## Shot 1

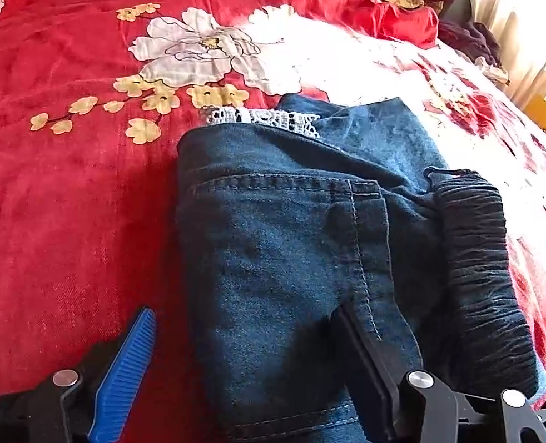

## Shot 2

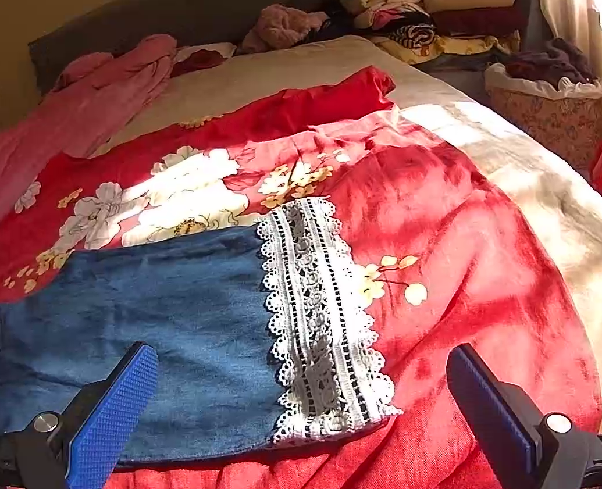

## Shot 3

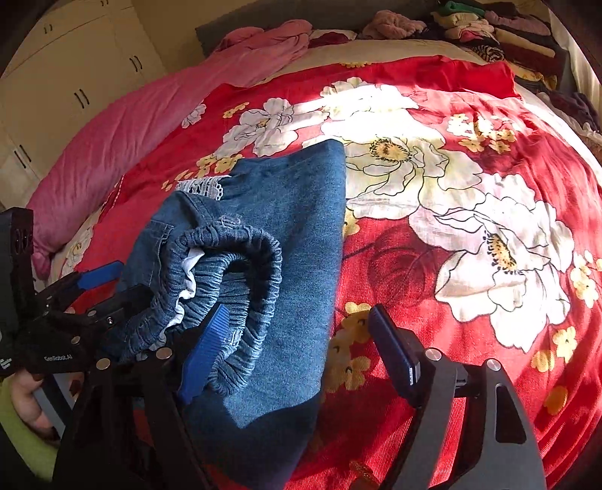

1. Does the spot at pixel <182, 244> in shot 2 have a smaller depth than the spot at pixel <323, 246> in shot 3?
No
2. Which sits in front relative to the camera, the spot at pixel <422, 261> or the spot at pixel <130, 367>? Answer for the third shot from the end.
The spot at pixel <130, 367>
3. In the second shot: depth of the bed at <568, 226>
28.7cm
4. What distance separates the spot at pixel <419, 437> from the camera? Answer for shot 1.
5.7cm
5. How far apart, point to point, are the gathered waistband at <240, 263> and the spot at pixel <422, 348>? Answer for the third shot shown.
9.7cm
